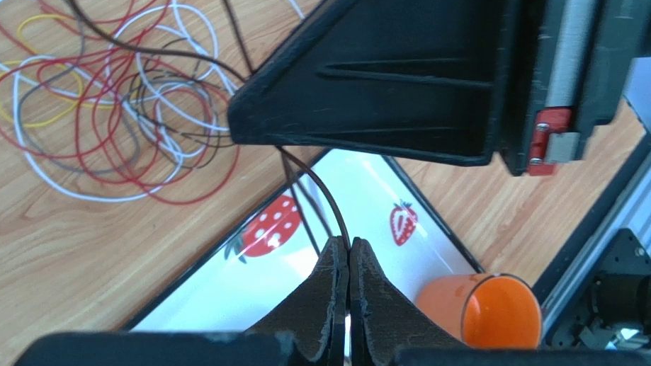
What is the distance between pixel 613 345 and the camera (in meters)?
0.519

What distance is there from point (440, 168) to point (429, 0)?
38.3 centimetres

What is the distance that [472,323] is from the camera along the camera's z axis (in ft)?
1.435

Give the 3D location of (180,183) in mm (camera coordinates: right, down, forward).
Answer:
(-121, 1, 394)

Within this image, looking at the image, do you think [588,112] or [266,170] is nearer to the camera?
[588,112]

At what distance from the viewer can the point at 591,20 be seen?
0.097 metres

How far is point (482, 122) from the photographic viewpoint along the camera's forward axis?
0.410 feet

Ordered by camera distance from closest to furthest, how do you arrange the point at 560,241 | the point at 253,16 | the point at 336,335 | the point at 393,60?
the point at 336,335 → the point at 393,60 → the point at 253,16 → the point at 560,241

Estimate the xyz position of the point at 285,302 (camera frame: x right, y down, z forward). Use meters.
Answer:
(-0.008, 0.024, 0.092)

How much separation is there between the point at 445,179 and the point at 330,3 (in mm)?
391

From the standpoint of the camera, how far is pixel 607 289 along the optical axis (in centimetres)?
50.8

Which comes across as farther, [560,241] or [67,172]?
[560,241]

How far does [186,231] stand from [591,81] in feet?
1.126

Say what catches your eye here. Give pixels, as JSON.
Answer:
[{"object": "dark brown cable", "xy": [326, 195]}]

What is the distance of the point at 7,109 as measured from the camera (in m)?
0.359

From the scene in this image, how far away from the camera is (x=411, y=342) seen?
0.237 ft

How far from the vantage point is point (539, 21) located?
0.099m

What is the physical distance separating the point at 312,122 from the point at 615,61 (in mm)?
80
